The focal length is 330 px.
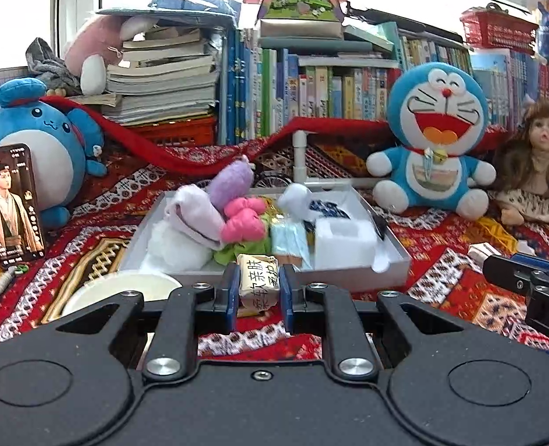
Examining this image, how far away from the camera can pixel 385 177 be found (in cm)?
54.0

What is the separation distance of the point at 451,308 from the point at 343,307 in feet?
0.860

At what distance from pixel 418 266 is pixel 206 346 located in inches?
9.93

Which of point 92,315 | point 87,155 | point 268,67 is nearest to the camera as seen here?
point 92,315

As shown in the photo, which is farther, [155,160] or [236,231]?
[155,160]

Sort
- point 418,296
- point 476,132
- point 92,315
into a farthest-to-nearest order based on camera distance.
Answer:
point 476,132 > point 418,296 > point 92,315

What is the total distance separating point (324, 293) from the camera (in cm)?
10.3

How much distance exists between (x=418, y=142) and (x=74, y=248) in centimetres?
52.9

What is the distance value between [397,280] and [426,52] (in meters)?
0.543

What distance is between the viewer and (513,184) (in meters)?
0.462

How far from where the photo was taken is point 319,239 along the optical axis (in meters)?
0.324

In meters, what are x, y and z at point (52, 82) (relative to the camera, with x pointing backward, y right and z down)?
(-0.477, -0.422, -0.257)

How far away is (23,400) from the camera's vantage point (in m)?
0.041

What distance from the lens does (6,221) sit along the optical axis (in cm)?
33.1

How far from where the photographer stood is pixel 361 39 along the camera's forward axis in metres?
0.547

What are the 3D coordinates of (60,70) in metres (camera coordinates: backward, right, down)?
(-0.482, -0.412, -0.285)

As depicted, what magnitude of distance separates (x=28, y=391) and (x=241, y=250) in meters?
0.291

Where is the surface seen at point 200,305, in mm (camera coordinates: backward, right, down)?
(-99, -23, 26)

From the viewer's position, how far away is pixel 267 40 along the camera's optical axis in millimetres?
528

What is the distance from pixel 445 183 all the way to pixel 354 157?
0.629 feet

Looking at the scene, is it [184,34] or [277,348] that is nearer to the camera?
[277,348]

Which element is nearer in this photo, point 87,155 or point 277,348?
point 277,348

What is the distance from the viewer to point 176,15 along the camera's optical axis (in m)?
0.428
